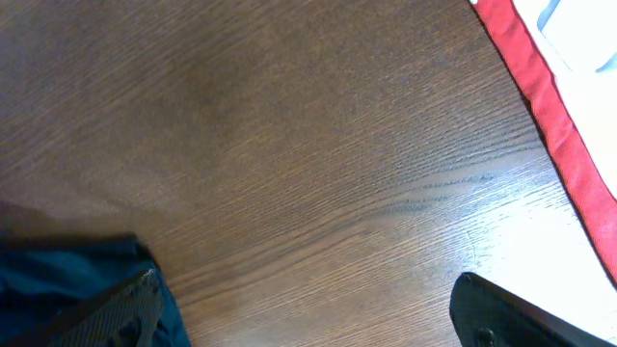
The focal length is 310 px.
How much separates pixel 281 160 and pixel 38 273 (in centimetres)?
25.1

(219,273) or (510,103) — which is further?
(219,273)

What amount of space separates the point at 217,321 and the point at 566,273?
279mm

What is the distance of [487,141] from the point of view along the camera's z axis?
0.221 metres

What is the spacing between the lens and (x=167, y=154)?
25.5cm

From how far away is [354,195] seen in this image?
9.44 inches

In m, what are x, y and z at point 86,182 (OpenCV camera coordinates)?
(-0.191, 0.009, 0.269)

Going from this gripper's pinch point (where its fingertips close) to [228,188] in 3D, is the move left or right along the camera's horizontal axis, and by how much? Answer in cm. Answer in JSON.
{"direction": "left", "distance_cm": 6.2}

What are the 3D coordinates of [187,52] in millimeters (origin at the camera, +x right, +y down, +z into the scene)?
(-91, -93, 240)

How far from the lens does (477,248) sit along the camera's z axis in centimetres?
23.3

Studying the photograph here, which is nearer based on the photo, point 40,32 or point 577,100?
point 577,100

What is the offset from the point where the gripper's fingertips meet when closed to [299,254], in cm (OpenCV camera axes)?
(-0.5, 3.2, 15.8)

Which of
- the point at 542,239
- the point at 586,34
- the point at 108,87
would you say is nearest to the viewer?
the point at 586,34

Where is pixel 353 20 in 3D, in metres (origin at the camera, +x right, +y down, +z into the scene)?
(0.034, -0.108, 0.221)

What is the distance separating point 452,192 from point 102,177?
28.5cm

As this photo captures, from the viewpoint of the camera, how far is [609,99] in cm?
20.0

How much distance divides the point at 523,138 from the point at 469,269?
10.4 centimetres

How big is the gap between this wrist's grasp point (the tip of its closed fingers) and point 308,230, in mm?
155

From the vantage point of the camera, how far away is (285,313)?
0.863 feet

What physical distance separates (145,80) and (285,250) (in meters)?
0.177

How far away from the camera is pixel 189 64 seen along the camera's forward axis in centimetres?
24.1

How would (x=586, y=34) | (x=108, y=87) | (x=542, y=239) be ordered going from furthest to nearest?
(x=108, y=87) → (x=542, y=239) → (x=586, y=34)

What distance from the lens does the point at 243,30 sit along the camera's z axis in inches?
9.14

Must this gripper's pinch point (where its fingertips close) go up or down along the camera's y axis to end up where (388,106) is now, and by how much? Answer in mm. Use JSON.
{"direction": "up", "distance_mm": 83}

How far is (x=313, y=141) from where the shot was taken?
0.780 feet

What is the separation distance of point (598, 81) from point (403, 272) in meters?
0.182

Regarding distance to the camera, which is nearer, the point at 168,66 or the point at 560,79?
the point at 560,79
